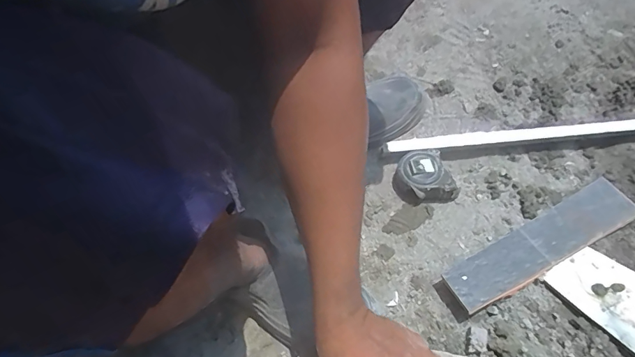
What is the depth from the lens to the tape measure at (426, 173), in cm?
61.2
